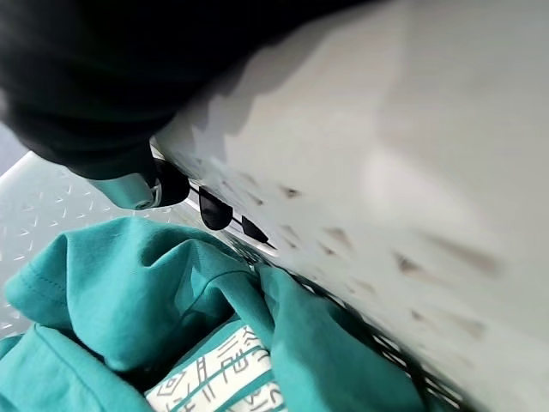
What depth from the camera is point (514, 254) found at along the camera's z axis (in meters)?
0.032

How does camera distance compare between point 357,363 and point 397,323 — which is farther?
point 357,363

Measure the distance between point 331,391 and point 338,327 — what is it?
0.069 ft

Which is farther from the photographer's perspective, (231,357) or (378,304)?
(231,357)

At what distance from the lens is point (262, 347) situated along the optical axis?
0.355 ft

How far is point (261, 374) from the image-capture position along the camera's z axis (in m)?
0.103

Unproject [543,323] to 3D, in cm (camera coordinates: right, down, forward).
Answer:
(3.8, 1.4, 3.6)

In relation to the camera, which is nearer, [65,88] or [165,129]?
[65,88]

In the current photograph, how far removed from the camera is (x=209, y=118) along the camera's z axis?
0.197 feet

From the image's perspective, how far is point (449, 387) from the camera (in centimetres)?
7.9

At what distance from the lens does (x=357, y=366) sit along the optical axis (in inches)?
3.85

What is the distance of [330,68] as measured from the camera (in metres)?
0.039

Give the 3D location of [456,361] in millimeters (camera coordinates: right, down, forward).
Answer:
(46, 33, 63)

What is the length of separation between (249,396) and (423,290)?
0.258 ft

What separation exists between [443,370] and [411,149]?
0.069 metres

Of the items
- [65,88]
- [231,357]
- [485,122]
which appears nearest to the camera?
[485,122]

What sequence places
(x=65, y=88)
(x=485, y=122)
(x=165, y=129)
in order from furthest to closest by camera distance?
(x=165, y=129) → (x=65, y=88) → (x=485, y=122)

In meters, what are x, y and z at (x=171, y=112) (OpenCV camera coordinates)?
(-0.020, -0.024, 0.061)

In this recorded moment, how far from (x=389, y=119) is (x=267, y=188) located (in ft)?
0.102

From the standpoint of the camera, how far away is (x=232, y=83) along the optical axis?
5.2 cm

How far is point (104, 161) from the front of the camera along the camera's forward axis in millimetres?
73

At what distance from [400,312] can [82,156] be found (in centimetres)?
8.5
